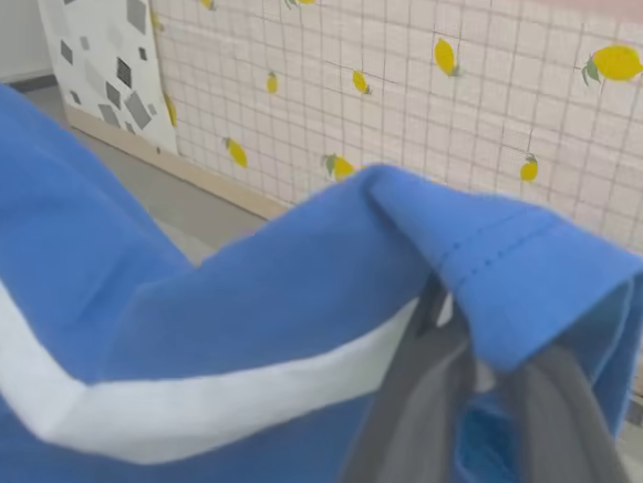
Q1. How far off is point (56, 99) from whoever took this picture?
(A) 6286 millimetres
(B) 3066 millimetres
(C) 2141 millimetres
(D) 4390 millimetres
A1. (C)

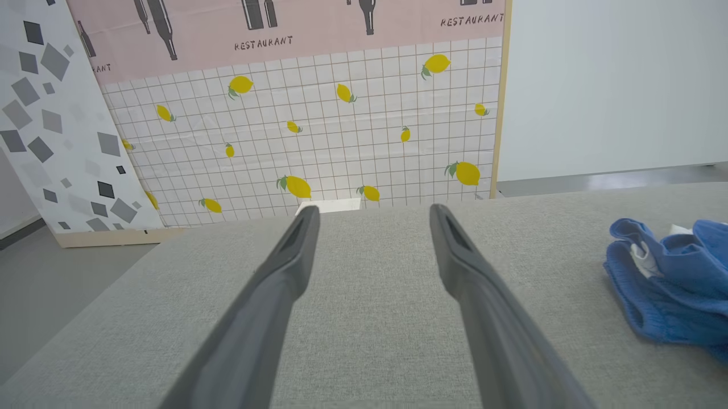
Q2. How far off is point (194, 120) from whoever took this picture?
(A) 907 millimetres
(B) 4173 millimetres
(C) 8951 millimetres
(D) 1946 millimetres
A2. (A)

